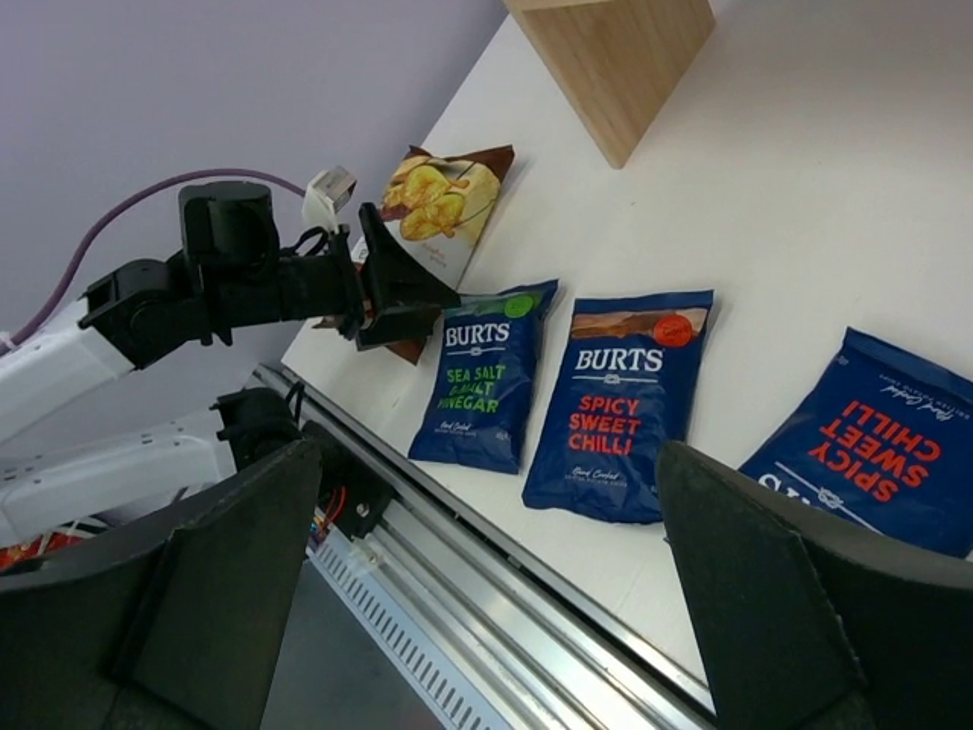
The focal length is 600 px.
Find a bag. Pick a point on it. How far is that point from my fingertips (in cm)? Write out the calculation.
Where the fingertips would meet: pixel (485, 449), depth ≈ 14.9 cm
Bag: pixel (630, 365), depth ≈ 48.4 cm
Forward = object depth - fingertip depth = 48.4 - 14.9 = 33.5 cm
Right of the fingertips ≈ 11.4 cm
Down from the fingertips ≈ -2.4 cm
Distance = √(forward² + right² + down²) = √(33.5² + 11.4² + (-2.4)²) = 35.5 cm
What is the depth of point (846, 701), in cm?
7.1
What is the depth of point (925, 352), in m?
0.390
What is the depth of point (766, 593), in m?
0.089
